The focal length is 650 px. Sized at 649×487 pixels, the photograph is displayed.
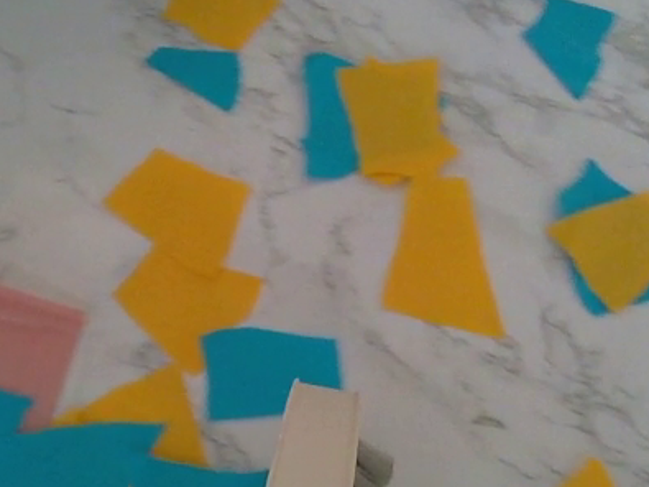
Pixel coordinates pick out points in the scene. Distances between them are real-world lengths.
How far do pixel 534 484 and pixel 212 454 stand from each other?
13.2 centimetres

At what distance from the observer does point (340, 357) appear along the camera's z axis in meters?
0.276

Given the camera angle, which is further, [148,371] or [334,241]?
[334,241]

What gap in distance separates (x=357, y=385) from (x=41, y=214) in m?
0.158

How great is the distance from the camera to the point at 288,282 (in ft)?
0.941

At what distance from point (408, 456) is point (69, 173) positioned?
195mm

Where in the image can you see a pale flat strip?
(312, 446)

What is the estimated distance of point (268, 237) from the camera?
0.968 ft

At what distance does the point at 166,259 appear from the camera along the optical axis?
0.281 metres

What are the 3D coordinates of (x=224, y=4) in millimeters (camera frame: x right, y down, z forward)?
(-54, -128, 351)

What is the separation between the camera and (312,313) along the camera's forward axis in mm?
283

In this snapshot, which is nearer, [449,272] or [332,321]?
[332,321]

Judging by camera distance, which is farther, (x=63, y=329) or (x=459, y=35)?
(x=459, y=35)

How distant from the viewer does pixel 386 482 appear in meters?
0.253

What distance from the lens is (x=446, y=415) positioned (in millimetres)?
273

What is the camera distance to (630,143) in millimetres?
355

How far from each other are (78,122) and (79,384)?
128 mm

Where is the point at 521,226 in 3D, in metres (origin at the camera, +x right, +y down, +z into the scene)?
(0.094, -0.008, 0.321)
